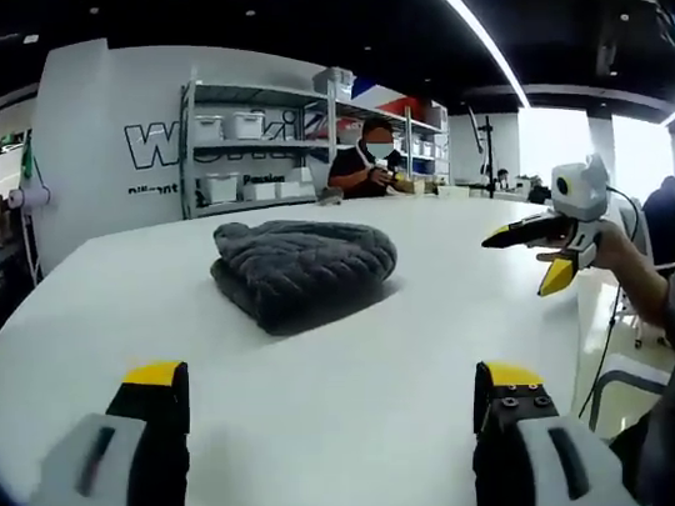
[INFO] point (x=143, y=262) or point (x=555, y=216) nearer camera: Point (x=555, y=216).
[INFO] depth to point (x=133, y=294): 11.4 inches.
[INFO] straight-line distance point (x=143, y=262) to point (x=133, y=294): 6.9 inches.
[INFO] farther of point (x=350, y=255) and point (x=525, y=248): Point (x=525, y=248).
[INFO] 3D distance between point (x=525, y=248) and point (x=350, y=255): 16.7 inches.
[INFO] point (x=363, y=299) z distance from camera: 11.2 inches.
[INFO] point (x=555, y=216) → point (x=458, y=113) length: 255.5 inches.
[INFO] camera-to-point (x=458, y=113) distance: 205.6 inches.
